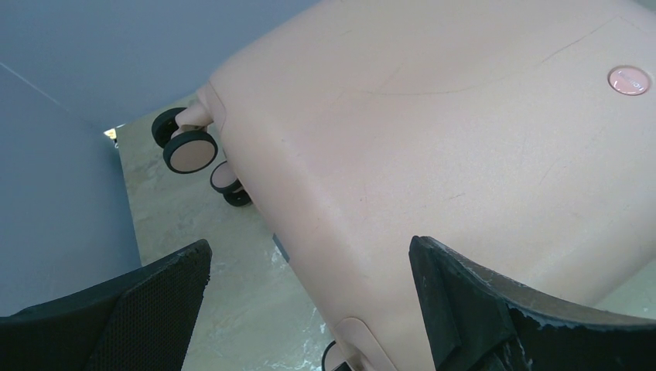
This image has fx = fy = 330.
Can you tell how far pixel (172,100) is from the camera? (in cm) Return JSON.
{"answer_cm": 61.4}
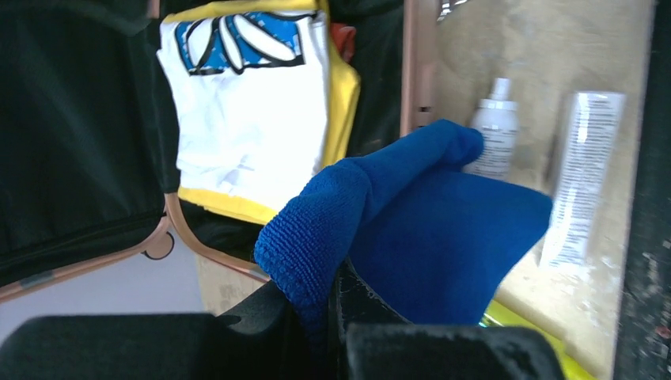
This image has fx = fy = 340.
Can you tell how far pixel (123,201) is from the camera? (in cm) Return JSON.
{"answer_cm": 51.9}
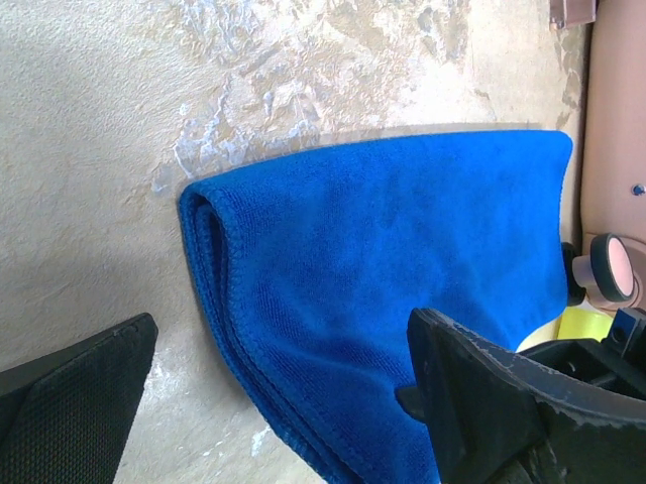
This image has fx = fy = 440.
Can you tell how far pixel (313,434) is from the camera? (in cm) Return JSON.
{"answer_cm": 15.5}
